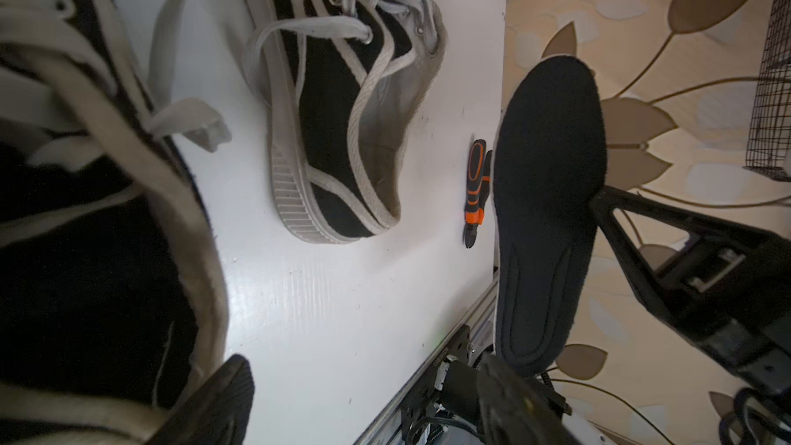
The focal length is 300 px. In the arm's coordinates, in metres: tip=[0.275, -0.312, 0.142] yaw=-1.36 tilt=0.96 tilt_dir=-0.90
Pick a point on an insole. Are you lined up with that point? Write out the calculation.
Insole: at (548, 212)
Where the gripper would land if lowered straight down: (197, 283)
Error right in the picture ≈ 0.190 m
Error up in the picture ≈ 0.030 m
Picture right, in the arm's axes = (cos(yaw), sin(yaw)) = (cos(-1.36), sin(-1.36)) = (0.209, -0.978)
Picture up, in the arm's axes = (-sin(yaw), cos(yaw)) = (0.978, 0.209)
Move = error right · picture right + error up · picture up = 0.190 · (0.209, -0.978) + 0.030 · (0.978, 0.209) = (0.069, -0.180) m
Target = tip + move = (0.275, -0.312) + (0.069, -0.180) = (0.344, -0.492) m
Length of the move = √(0.069² + (-0.180)²) = 0.193 m
Lined up (within 0.02 m)? 0.193 ≥ 0.02, so no
